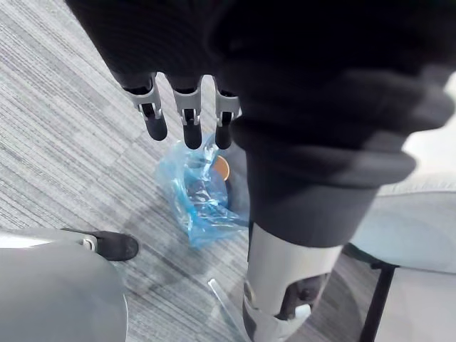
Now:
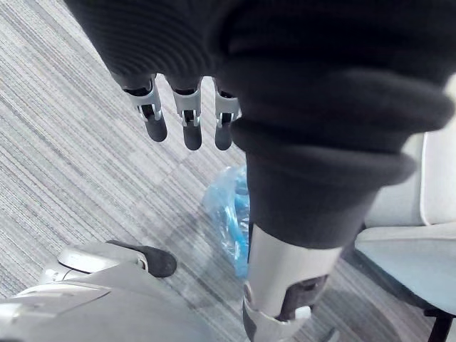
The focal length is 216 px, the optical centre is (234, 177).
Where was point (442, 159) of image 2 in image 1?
hidden
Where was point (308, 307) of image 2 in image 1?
on the gripper
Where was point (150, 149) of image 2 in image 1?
[97, 128]
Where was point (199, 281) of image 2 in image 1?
[164, 260]
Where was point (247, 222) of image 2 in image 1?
[202, 196]
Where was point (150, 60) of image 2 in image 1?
on the gripper
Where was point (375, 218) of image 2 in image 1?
hidden
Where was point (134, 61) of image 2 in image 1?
on the gripper
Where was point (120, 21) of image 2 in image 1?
on the gripper
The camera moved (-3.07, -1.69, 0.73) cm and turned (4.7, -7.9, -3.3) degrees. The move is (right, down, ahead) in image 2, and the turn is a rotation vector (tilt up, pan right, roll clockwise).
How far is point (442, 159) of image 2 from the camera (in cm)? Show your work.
Same point in image 1: hidden, so can't triangulate
Depth by eye ≈ 46.9 cm
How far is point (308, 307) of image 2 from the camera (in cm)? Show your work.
Same point in image 1: it moves with the camera, so can't triangulate
Depth by eye ≈ 9.1 cm
